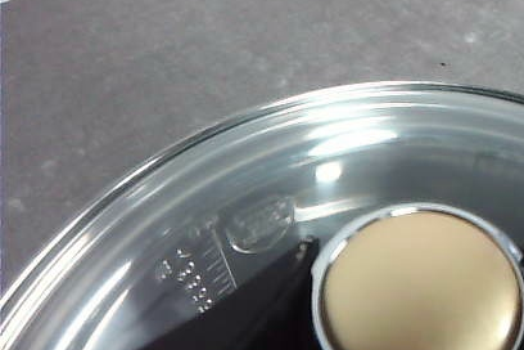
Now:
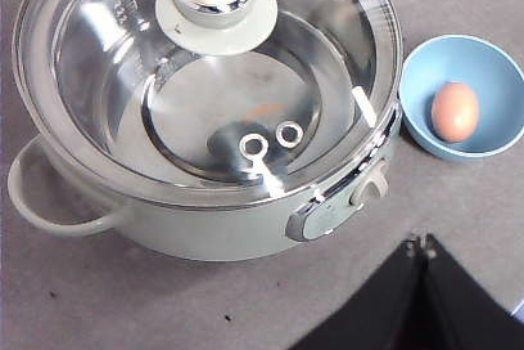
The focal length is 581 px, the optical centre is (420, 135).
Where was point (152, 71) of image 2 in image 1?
out of view
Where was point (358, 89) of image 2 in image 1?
out of view
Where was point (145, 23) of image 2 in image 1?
hidden
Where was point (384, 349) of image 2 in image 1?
on the gripper
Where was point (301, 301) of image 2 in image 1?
out of view
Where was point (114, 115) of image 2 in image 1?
out of view
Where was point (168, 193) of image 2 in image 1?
out of view
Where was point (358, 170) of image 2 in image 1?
out of view
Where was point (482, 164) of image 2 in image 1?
out of view
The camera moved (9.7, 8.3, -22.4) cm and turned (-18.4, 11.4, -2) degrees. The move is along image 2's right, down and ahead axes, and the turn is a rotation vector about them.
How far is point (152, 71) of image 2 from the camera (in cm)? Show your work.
Match in image 1: out of view, so can't triangulate
Estimated depth ≈ 46.1 cm
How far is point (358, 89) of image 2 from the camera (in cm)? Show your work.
Match in image 1: out of view, so can't triangulate
Estimated depth ≈ 45.1 cm
